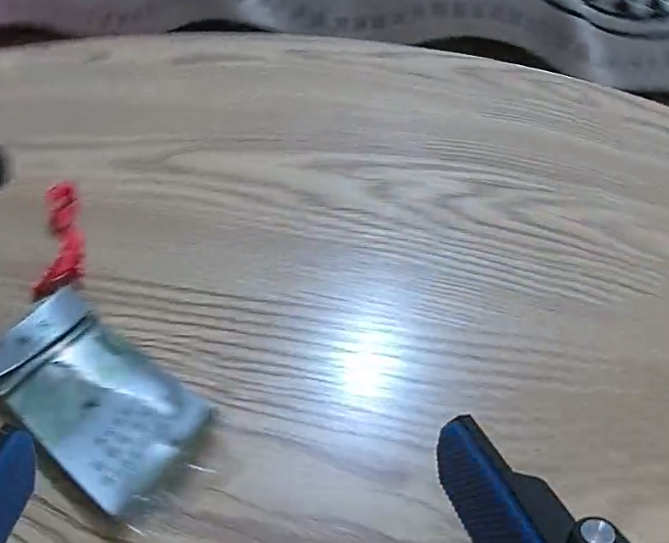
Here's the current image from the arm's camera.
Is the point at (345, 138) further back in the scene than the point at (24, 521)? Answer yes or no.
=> yes
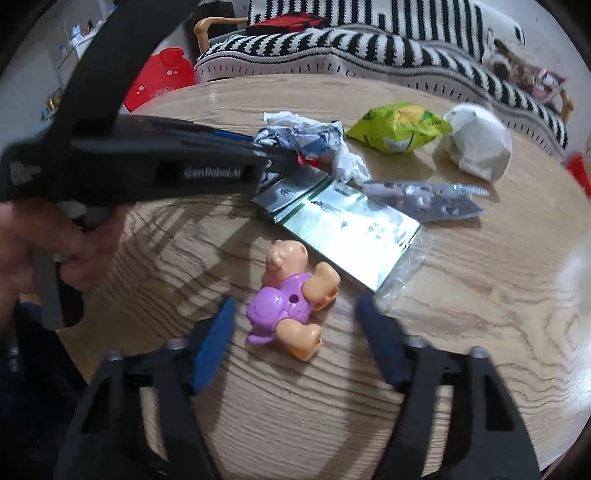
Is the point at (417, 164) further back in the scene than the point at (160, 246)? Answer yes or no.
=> yes
